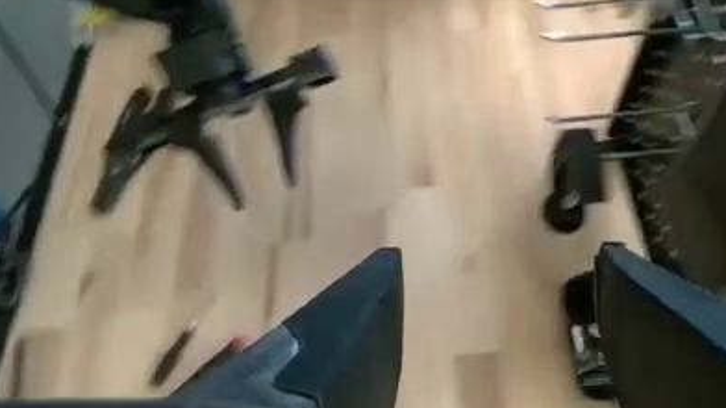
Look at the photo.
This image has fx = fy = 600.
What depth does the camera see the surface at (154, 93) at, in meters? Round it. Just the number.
0.73

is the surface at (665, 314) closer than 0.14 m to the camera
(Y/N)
Y

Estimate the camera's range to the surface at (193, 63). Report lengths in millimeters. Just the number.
446

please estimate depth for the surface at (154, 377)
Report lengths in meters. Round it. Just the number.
0.57

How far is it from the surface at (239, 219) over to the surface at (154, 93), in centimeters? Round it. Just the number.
21

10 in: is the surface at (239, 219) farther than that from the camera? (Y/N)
Y

